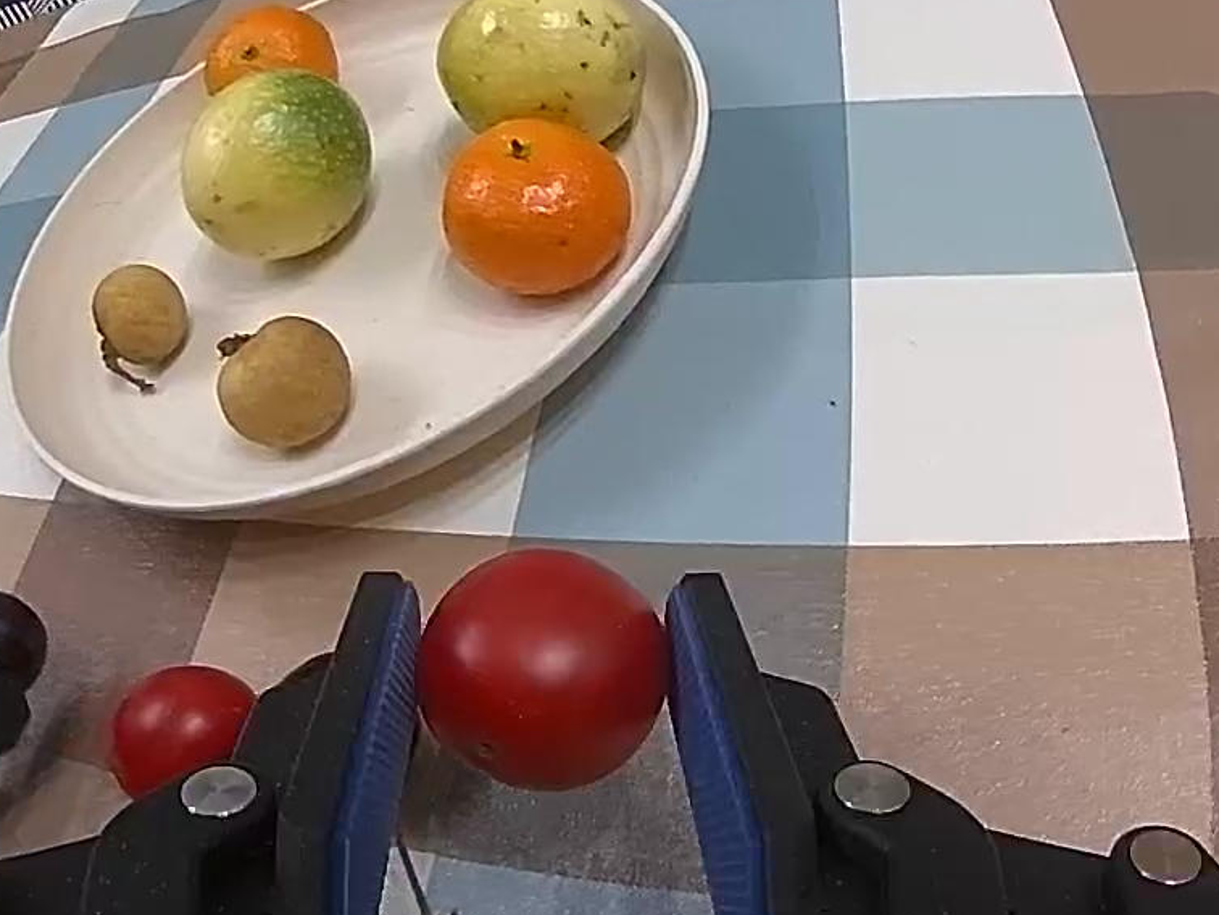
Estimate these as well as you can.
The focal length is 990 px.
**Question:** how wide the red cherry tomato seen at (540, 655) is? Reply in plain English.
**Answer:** That'd be about 3.0 cm.

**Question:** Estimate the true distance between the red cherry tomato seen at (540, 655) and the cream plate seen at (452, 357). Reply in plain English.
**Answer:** Straight line: 15.7 cm.

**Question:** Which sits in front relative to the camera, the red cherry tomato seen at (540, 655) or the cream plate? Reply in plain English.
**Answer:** The red cherry tomato, I think.

